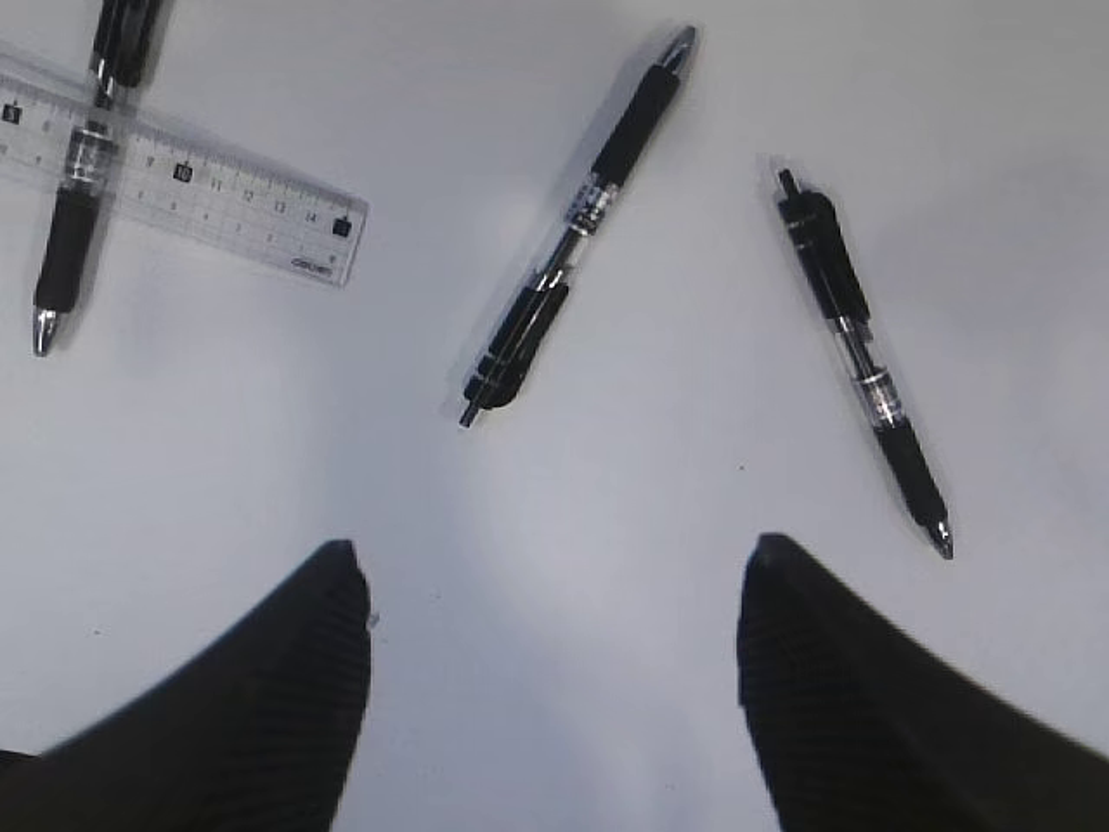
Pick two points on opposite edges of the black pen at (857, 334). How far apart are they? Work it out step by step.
Physical span ≈ 14.5 cm
Endpoints: (792, 175), (950, 558)
Span in pixels = √((950 − 792)² + (558 − 175)²) = 414 px
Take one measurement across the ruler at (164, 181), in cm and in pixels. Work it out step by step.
Physical span ≈ 3.3 cm
Endpoints: (146, 223), (188, 129)
Span in pixels = √((188 − 146)² + (223 − 129)²) = 103 px
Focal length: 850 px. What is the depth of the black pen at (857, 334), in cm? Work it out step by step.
Distance = focal length × physical span / span in pixels = 850 × 14.5 / 414 = 29.8 cm
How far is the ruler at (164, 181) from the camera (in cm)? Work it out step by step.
Distance = focal length × physical span / span in pixels = 850 × 3.3 / 103 = 27.2 cm
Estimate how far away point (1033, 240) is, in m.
0.290
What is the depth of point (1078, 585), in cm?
31.2
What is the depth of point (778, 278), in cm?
28.9
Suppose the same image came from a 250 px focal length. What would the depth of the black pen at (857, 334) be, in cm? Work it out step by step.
Distance = focal length × physical span / span in pixels = 250 × 14.5 / 414 = 8.8 cm
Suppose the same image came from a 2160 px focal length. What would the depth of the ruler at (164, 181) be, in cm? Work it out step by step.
Distance = focal length × physical span / span in pixels = 2160 × 3.3 / 103 = 69.2 cm
